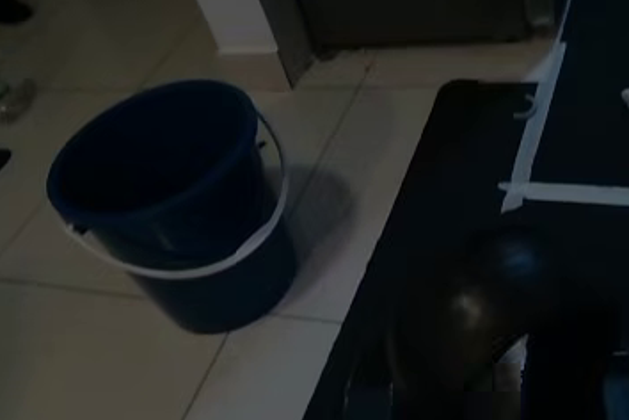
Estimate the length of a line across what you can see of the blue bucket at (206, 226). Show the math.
Physical size ≈ 32.6 cm
Edges: (115, 107), (269, 309)
Size in the image = √((269 − 115)² + (309 − 107)²) = 254 px
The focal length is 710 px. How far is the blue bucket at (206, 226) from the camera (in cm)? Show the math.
Distance = focal length × physical size / size in the image = 710 × 32.6 / 254 = 91.1 cm
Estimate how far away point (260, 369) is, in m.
0.879
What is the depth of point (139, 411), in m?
0.874
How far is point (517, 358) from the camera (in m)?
0.080
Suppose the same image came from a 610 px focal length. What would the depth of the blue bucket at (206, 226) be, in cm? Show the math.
Distance = focal length × physical size / size in the image = 610 × 32.6 / 254 = 78.3 cm
